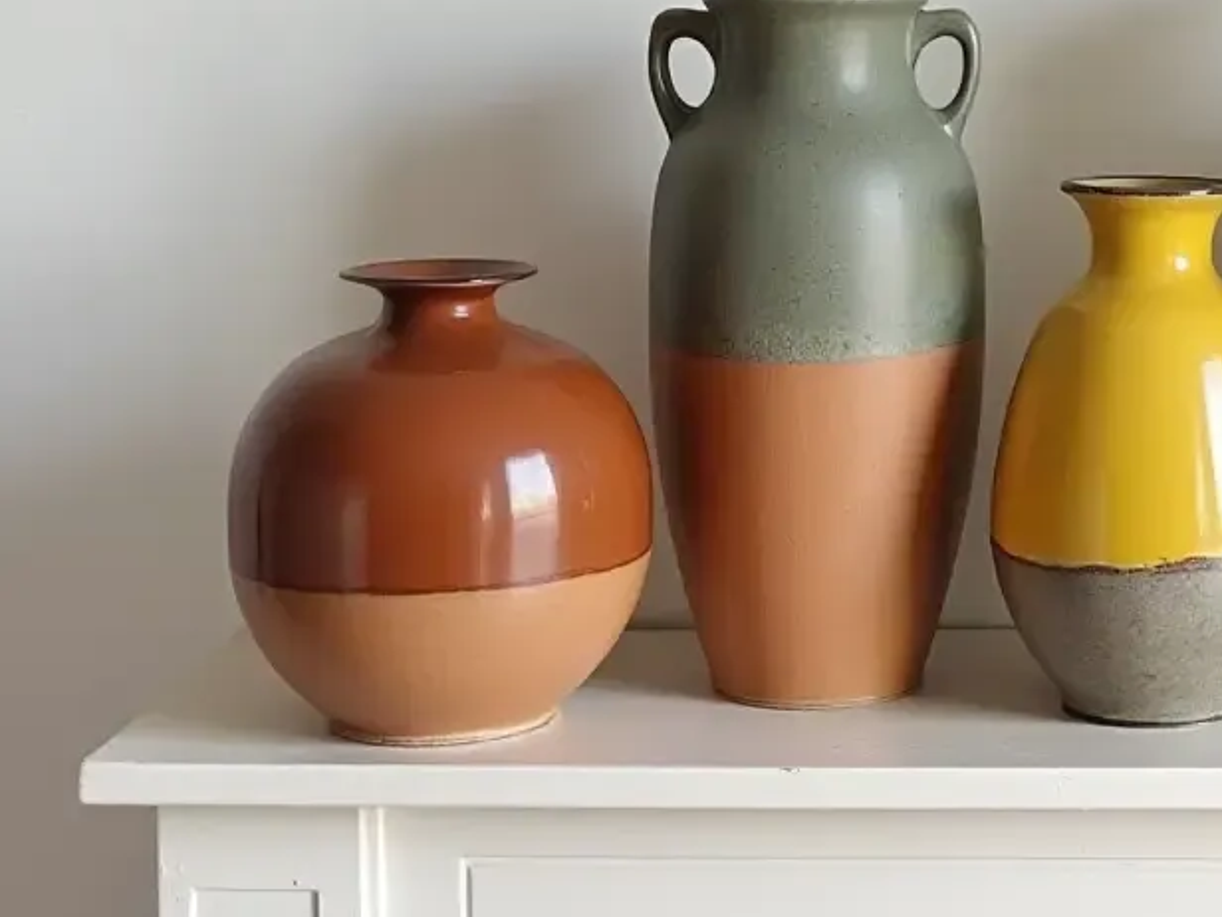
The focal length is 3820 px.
- Camera-to-rust brown round vase at x=439, y=513 range (feet)? Roughly is fine.
- 7ft
- please estimate depth for the yellow vase at x=1155, y=469
Answer in feet. Roughly is fine.
- 7ft
- Does the rust brown round vase at x=439, y=513 have a width larger than 0.4ft? True or false?
- True
